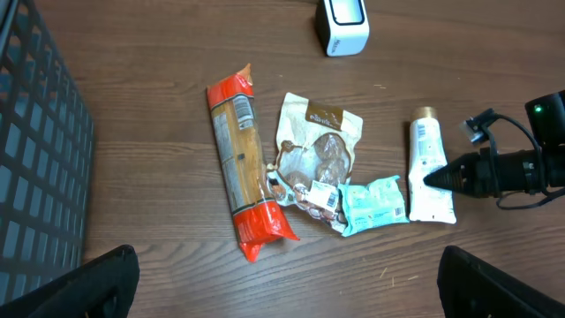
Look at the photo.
right of the claw: the grey plastic basket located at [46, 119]? (yes/no) -> No
right of the claw: the orange-ended long packet located at [259, 219]? (yes/no) -> No
right of the claw: the small teal packet located at [372, 202]? (yes/no) -> Yes
